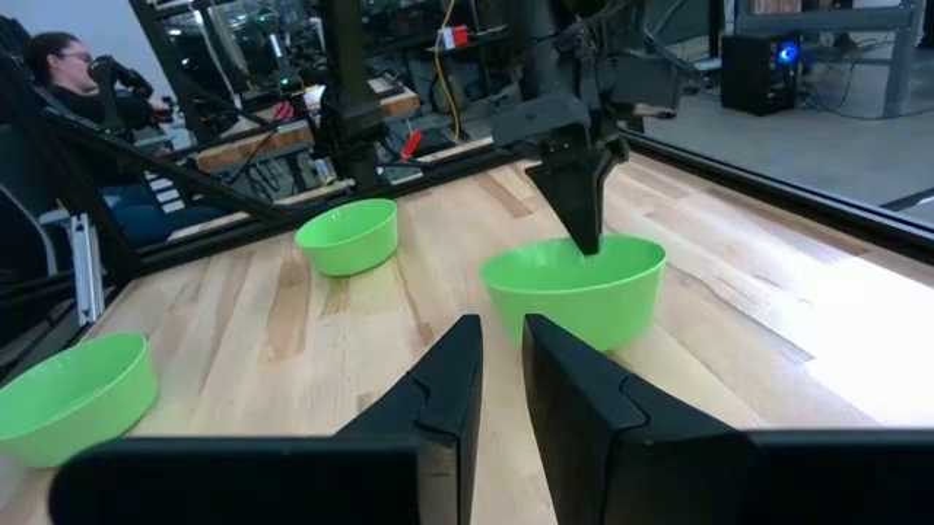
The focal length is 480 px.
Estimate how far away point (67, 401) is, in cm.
40.5
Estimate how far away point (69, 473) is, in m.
0.03
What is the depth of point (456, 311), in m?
0.41
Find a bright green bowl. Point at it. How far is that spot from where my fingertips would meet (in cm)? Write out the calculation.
Where the fingertips would meet: at (511, 339), depth ≈ 10.9 cm
Bright green bowl: at (365, 241), depth ≈ 49.8 cm
Forward = object depth − fingertip depth = 49.8 − 10.9 = 38.9 cm
Right of the fingertips ≈ -11.5 cm
Down from the fingertips ≈ -3.7 cm
Total distance = √(forward² + right² + down²) = √(38.9² + (-11.5)² + (-3.7)²) = 40.7 cm
